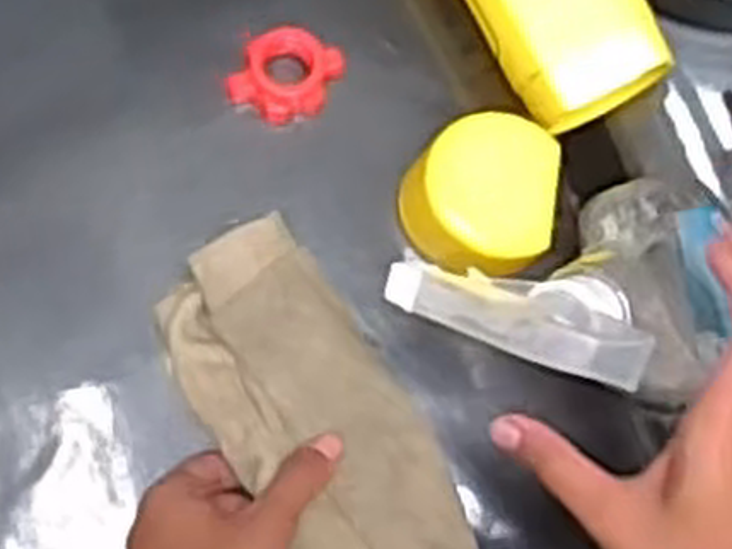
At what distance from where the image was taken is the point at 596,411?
654 mm

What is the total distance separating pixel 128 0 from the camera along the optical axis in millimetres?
647

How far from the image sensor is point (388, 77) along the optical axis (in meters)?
0.636

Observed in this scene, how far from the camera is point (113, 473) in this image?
0.659 meters

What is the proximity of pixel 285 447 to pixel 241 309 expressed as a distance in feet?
0.200

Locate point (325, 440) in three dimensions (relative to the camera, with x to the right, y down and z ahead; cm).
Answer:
(-1.7, 6.7, 55.1)

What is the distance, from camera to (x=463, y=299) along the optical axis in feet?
1.622

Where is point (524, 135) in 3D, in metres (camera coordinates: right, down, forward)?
(0.066, -0.059, 0.609)

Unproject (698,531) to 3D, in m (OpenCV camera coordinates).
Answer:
(0.112, 0.089, 0.491)

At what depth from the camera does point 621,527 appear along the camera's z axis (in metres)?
0.500

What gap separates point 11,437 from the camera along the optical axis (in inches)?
23.30

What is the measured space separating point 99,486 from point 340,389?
15.9 cm

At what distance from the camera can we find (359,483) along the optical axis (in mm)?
557

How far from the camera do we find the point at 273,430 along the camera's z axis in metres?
0.556
